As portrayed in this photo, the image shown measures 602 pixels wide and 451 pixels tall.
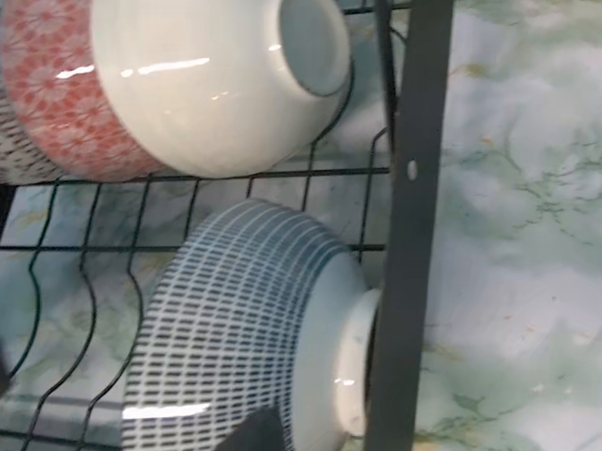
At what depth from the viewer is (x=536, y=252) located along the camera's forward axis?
0.23 meters

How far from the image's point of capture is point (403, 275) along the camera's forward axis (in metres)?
0.21

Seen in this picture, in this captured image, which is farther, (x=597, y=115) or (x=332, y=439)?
(x=597, y=115)

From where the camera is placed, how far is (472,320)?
23.9cm

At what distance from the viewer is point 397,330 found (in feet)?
0.68

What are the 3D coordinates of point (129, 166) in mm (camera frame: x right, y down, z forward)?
(-77, -29, 289)

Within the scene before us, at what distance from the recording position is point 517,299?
229 mm

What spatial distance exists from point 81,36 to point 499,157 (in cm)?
19.4

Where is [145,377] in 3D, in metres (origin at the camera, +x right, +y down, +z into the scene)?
(-0.041, 0.040, 0.180)

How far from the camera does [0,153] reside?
1.055 ft

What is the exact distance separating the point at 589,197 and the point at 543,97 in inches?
2.24

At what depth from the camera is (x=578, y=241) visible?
21.8 cm

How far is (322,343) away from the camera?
0.19m

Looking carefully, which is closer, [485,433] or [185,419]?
[185,419]

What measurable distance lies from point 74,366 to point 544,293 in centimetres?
26.6

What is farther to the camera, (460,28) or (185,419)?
(460,28)

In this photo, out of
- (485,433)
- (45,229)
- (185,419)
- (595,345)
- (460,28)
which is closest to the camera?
(185,419)

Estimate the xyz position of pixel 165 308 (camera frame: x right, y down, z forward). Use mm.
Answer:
(-37, 22, 184)

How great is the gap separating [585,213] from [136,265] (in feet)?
0.85

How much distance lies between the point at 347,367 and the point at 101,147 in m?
0.16

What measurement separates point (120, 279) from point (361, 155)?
16.0 centimetres

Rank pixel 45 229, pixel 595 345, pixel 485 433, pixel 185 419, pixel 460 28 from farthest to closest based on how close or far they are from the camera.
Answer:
1. pixel 45 229
2. pixel 460 28
3. pixel 485 433
4. pixel 595 345
5. pixel 185 419

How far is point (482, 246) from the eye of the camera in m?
0.24
